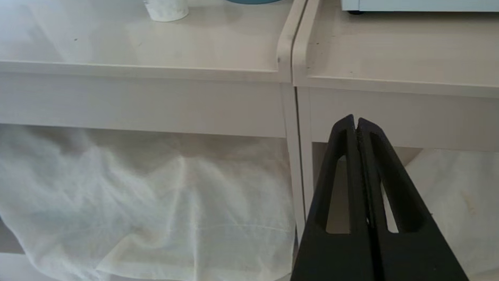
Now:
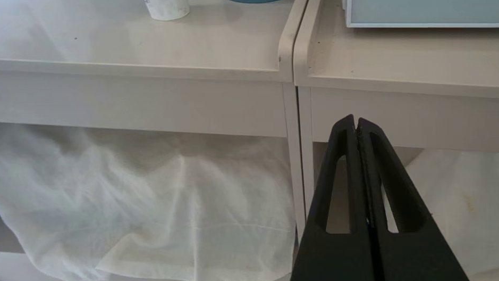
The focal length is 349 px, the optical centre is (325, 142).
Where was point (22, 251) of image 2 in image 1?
[22, 252]
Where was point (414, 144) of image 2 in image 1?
[413, 144]
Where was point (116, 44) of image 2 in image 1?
[116, 45]
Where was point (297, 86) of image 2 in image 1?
[296, 86]
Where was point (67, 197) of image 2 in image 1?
[67, 198]
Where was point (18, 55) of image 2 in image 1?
[18, 56]
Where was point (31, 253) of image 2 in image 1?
[31, 254]
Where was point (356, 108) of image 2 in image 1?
[356, 108]
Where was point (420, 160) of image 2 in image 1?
[418, 161]
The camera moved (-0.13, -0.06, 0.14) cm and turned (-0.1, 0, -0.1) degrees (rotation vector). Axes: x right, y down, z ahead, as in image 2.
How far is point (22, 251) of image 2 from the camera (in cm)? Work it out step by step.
In image 1: (22, 252)
Lens distortion: small
Without the rotation = (22, 252) rotated by (0.1, 0, 0.1) degrees = (22, 251)
Disparity in x = 22 − 22 = 0 px, too small to triangulate
Depth ≈ 77.0 cm
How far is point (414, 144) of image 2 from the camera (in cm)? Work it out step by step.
In image 1: (413, 144)
Lens distortion: small
Without the rotation = (413, 144) rotated by (0.1, 0, 0.1) degrees = (413, 144)
Disparity in x = 413 − 414 = -1 px, too small to triangulate
Depth ≈ 43.1 cm
